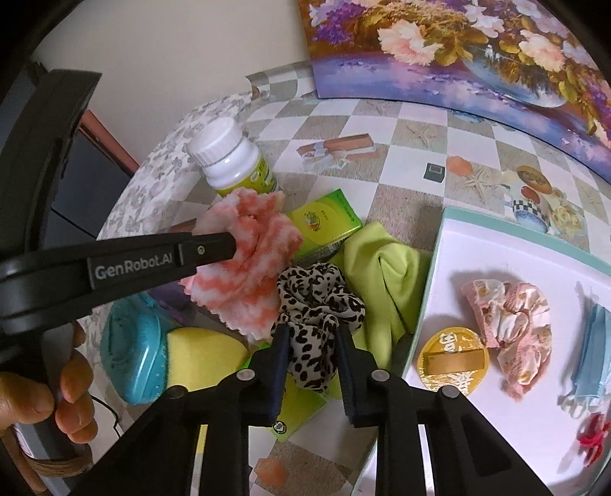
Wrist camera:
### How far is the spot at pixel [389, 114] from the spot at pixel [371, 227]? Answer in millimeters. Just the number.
202

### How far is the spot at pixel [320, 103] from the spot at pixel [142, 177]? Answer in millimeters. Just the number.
444

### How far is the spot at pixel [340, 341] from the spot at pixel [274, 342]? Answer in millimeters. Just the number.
30

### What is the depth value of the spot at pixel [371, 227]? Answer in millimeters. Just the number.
176

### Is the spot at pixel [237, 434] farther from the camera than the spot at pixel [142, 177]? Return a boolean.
false

